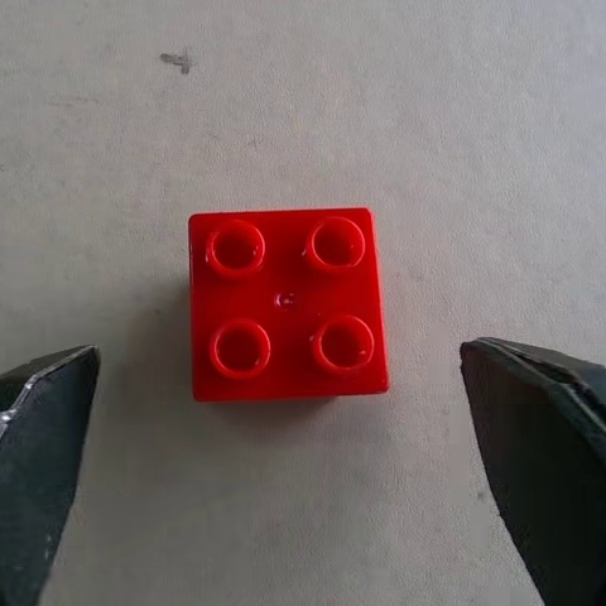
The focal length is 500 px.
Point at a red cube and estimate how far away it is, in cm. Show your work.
Location: (285, 280)
Edge pixels: (191, 308), (381, 301)
Span in the image = sqrt((381 - 191)**2 + (308 - 301)**2) = 190 px
Actual span ~ 3.4 cm
Distance from the camera = focal length * actual span / span in the image = 500 * 3.4 / 190 = 8.9 cm
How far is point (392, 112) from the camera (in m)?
0.129
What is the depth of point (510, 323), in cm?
11.7
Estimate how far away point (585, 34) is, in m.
0.137
